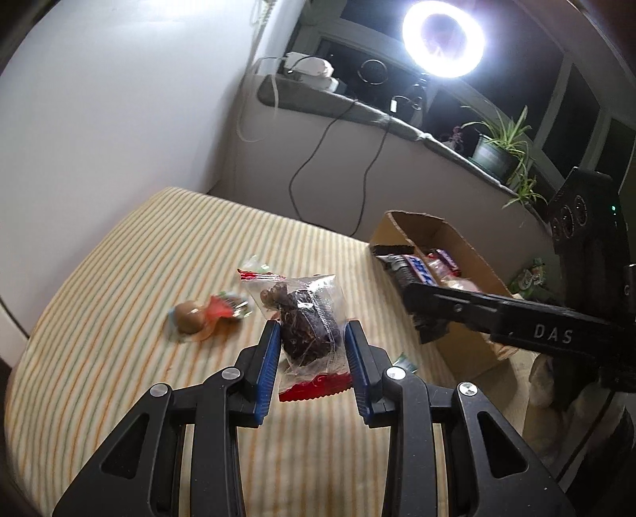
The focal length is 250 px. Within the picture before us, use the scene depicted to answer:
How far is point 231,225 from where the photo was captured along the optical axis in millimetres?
298

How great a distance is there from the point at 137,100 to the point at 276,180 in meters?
0.45

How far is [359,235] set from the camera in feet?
2.39

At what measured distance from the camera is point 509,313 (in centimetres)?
7.4

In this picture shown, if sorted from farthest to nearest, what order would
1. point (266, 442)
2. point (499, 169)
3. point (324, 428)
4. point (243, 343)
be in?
point (499, 169) > point (243, 343) > point (324, 428) > point (266, 442)

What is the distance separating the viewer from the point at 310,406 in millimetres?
167

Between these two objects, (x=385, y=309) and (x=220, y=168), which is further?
(x=220, y=168)

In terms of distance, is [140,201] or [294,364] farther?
[140,201]

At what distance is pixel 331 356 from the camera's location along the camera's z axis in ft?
0.36

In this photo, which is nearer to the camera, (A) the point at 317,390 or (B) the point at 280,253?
(A) the point at 317,390

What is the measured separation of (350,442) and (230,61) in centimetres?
62.6

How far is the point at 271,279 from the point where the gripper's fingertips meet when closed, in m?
0.04

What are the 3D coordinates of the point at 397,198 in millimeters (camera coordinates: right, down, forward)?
(234, -186, 638)

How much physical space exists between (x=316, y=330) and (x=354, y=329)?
18 mm

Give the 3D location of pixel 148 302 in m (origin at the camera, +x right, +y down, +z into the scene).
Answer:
(-0.148, 0.034, 0.181)

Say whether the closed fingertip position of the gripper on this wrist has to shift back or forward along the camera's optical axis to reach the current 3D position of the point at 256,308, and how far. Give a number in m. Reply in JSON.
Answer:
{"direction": "forward", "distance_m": 0.091}

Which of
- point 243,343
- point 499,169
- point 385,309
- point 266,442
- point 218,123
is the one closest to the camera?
point 266,442

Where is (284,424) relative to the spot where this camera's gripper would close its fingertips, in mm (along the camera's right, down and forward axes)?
(-21, 81, 19)

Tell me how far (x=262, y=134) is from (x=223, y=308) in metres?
0.51

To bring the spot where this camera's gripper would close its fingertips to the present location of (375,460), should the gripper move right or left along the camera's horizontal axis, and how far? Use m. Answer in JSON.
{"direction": "right", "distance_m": 0.049}

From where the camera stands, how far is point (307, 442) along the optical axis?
0.469 feet

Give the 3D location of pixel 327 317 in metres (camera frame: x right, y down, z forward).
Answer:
(0.007, 0.025, 0.116)

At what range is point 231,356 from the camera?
0.18 metres

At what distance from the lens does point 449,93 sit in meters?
0.96

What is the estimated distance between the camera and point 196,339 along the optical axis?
0.17 m

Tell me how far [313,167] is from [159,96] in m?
0.42

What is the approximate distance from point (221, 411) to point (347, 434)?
0.464ft
